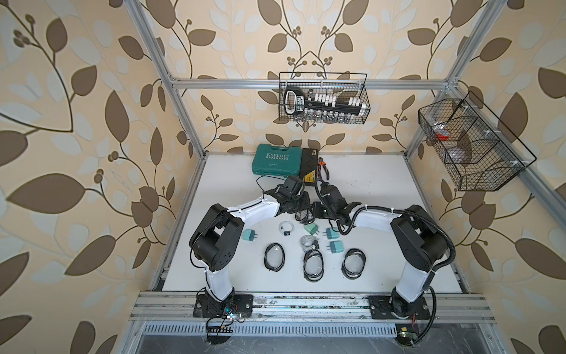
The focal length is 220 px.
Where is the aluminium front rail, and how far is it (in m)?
(313, 306), 0.769 m
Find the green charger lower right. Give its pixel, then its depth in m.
(336, 247), 0.875 m
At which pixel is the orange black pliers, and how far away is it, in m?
(321, 163), 1.173 m
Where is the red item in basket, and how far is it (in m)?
(439, 136), 0.827 m
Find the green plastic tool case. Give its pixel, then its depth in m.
(268, 159), 1.142 m
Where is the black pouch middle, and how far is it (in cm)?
(314, 258), 86.2 cm
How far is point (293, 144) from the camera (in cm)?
121.7
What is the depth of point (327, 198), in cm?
76.9
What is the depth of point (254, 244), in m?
0.91
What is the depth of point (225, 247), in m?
0.48
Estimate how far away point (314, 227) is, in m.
0.93
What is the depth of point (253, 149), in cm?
121.9
